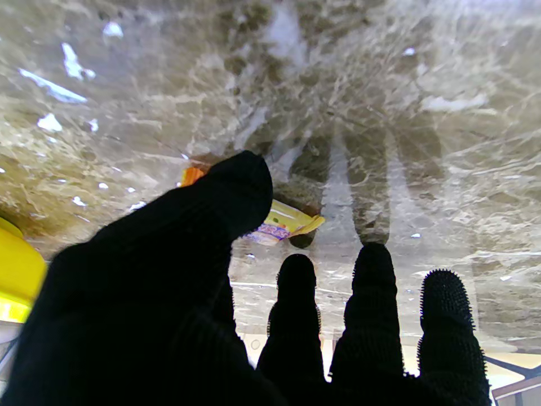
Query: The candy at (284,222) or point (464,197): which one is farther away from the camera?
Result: candy at (284,222)
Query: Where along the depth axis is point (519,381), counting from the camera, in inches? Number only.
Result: 15.7
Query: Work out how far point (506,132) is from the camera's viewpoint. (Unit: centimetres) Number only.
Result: 9.2
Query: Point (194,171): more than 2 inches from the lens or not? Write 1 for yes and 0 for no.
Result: 1
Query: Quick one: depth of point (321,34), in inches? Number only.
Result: 2.9
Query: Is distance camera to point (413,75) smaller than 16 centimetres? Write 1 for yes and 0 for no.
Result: 1
